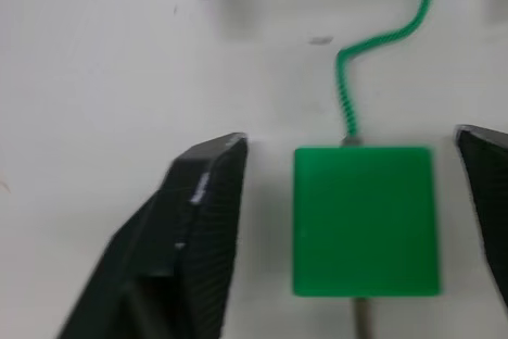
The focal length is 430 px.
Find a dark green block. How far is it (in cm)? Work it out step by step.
Position in the image: (364, 201)
Endpoints: (366, 147), (366, 296)
Apparent size = 296 − 147 = 149 px
Physical size ≈ 3.0 cm
Distance from the camera = focal length × physical size ÷ apparent size = 430 × 3.0 ÷ 149 = 8.7 cm
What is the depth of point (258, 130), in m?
0.110
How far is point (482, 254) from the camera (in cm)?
9.5
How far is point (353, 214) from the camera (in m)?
0.088
